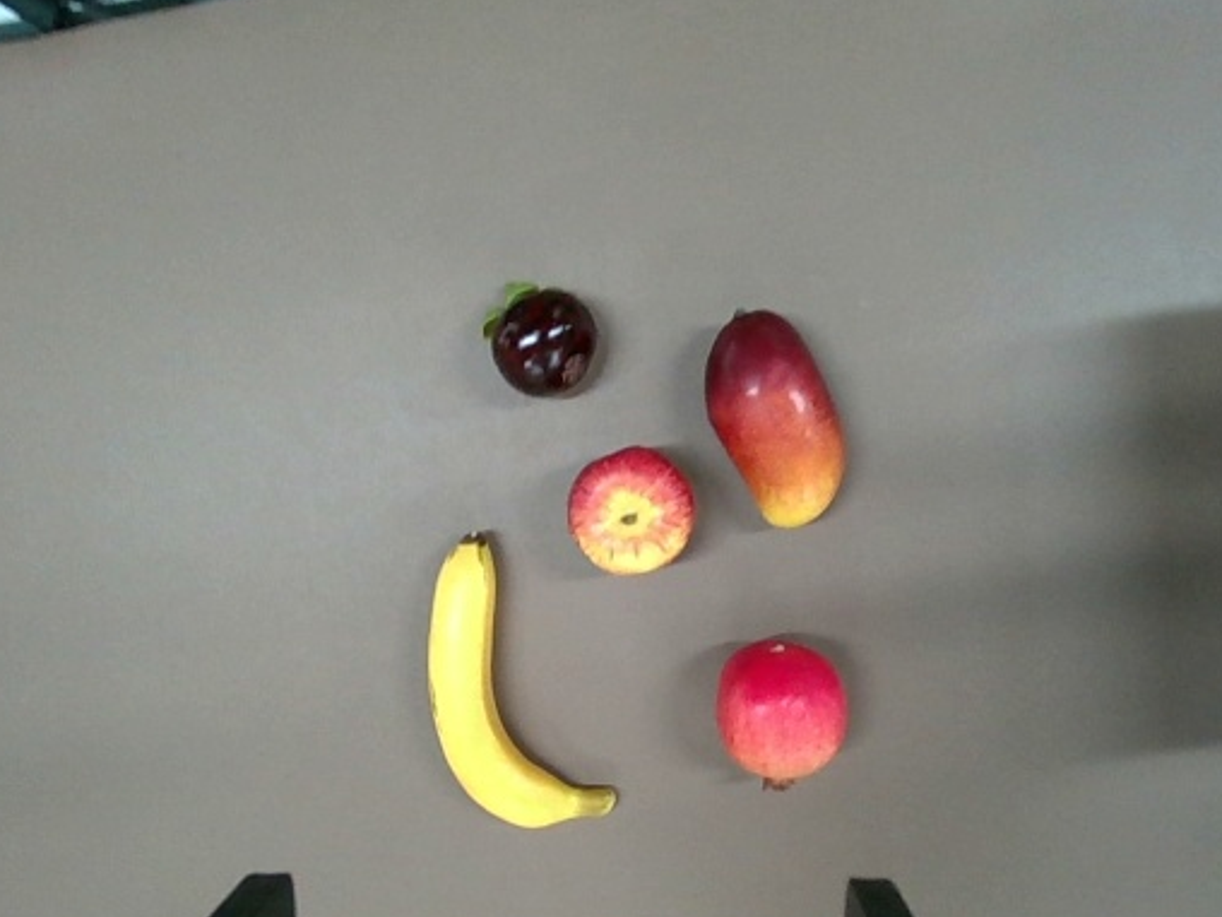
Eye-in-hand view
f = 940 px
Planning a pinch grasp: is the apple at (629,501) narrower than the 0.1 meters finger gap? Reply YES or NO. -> YES
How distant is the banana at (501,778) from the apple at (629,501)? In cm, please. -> 19.0 centimeters
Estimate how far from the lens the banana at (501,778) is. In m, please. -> 0.569 meters
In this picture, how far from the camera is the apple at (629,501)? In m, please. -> 0.513 meters
